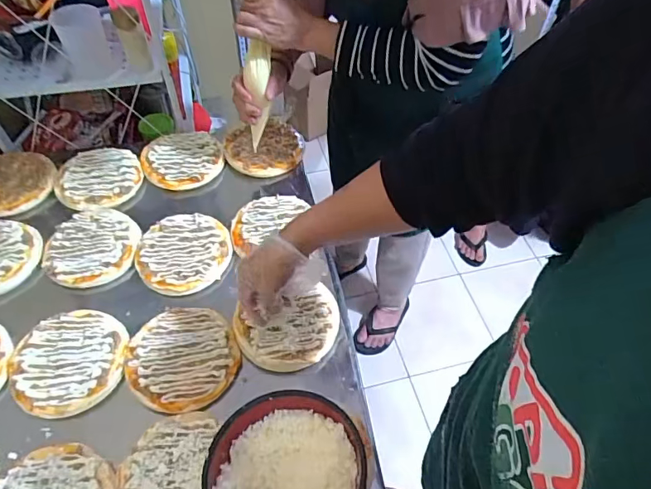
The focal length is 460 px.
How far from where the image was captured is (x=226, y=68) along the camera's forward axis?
183.3 centimetres

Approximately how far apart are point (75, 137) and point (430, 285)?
3.781 ft

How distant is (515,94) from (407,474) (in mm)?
1156

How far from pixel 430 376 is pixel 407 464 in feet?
0.907

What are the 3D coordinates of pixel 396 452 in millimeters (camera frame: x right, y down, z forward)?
(193, 565, 1255)

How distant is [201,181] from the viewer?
2.773ft

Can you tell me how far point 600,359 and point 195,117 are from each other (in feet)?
5.293

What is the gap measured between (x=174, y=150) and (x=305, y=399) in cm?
59.4

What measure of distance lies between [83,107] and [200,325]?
70.6 centimetres

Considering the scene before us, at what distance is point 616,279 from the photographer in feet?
0.691

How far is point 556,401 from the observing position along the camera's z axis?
0.217 meters

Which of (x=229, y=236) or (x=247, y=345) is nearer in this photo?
(x=247, y=345)

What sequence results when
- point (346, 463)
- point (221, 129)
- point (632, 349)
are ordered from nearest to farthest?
point (632, 349), point (346, 463), point (221, 129)

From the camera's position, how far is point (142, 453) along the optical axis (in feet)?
1.807

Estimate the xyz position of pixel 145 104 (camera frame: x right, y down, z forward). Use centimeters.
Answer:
(-43.8, -33.9, 112.1)

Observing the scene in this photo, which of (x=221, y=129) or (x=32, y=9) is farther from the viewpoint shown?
(x=221, y=129)

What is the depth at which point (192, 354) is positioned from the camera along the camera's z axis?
0.624 meters

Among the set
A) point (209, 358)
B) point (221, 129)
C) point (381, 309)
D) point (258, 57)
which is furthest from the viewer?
point (221, 129)

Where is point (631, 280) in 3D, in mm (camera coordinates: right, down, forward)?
(134, 16, 202)

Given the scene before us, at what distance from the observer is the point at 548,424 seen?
219 millimetres

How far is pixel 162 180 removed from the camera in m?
0.837

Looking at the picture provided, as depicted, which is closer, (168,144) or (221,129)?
(168,144)

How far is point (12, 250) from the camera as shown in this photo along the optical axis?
73.4 cm
